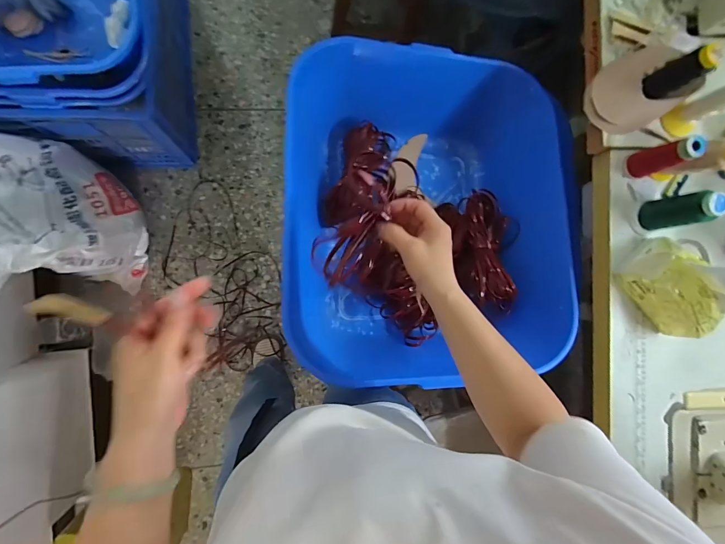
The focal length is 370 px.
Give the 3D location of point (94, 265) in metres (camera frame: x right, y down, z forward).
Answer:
(-0.739, -0.015, 1.012)

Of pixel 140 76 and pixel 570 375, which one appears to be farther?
pixel 570 375

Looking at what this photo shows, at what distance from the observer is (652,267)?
0.61 meters

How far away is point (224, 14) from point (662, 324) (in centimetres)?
157.2

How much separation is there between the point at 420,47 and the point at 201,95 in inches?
36.39

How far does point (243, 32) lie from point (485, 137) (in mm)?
979

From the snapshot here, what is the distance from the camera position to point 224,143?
1.32m

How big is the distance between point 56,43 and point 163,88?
0.781ft

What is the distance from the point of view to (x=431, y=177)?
2.793 ft

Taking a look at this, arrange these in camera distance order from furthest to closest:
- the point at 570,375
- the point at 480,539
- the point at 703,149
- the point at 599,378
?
the point at 570,375 > the point at 599,378 > the point at 703,149 > the point at 480,539

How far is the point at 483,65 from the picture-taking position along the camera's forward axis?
744 mm

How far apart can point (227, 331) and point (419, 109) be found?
0.97 metres

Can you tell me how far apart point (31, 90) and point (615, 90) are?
1.14 meters

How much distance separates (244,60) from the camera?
4.338 ft

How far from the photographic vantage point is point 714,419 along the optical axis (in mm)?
672

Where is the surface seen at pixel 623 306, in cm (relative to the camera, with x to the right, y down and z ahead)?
(45.0, 6.2, 64.0)

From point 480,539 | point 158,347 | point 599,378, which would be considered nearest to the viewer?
point 480,539

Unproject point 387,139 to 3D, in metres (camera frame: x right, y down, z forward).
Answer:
(0.054, -0.286, 0.820)

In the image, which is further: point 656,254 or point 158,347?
point 656,254

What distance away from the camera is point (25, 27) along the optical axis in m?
0.89

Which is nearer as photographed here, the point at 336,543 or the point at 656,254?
the point at 336,543

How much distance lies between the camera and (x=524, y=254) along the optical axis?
2.542 feet

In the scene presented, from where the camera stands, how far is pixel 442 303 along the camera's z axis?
43.7 cm
